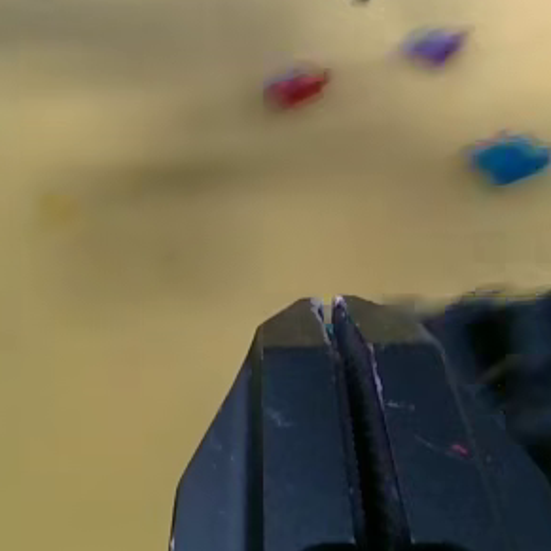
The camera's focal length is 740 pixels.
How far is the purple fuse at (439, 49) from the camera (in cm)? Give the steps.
Physical span ≈ 2.1 cm
Endpoints: (402, 49), (462, 49)
Apparent span = 462 − 402 = 60 px
Distance from the camera = focal length × physical span ÷ apparent span = 740 × 2.1 ÷ 60 = 25.9 cm
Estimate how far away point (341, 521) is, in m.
0.06
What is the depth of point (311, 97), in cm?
24.2
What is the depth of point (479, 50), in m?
0.26
